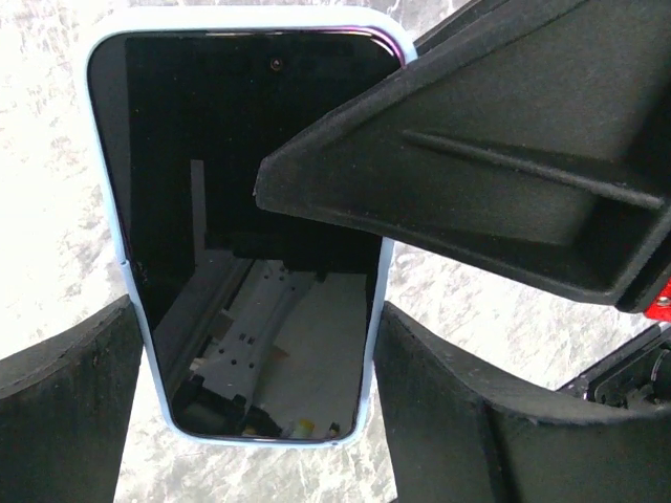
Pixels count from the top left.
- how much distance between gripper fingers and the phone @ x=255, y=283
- approx. 2.1 centimetres
